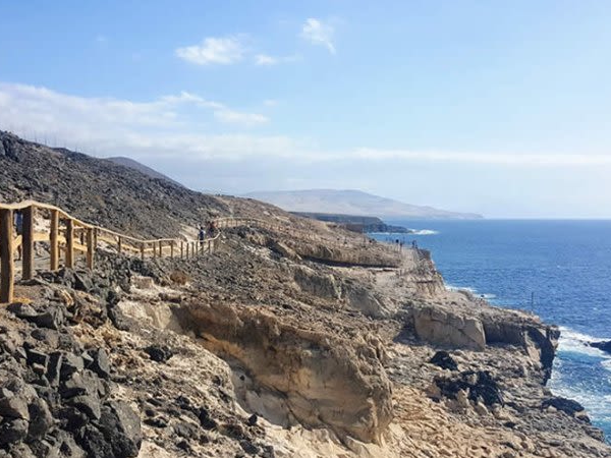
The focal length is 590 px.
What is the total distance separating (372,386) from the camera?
12.8m

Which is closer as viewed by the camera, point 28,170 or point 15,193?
point 15,193

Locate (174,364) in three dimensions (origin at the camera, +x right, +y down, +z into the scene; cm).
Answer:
(-211, 219, 954)

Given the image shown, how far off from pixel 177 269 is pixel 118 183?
33.1 meters

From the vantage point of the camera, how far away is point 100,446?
18.2 feet

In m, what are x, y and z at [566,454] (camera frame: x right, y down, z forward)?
(8.37, 7.23, 19.21)

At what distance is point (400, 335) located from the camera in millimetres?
30557

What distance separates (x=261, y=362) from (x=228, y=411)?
11.3 feet

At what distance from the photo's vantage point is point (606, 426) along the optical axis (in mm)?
25379

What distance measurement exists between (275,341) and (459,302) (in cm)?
2831

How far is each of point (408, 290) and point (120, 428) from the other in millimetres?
33351

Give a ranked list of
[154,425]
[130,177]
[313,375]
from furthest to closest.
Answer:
[130,177]
[313,375]
[154,425]

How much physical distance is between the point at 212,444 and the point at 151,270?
8386 mm

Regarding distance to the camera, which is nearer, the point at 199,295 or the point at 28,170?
the point at 199,295

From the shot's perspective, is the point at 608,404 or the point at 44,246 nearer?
the point at 44,246

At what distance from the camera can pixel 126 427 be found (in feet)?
19.5

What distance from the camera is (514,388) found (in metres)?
26.1

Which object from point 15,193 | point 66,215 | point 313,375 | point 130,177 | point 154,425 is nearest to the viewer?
point 154,425

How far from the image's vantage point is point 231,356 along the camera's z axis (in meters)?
12.4

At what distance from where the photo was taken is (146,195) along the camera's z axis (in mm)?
47163

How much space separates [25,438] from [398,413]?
13353 mm

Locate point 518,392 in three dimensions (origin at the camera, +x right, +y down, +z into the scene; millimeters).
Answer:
(9138, 7007, 25645)

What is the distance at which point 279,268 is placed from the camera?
1145 inches
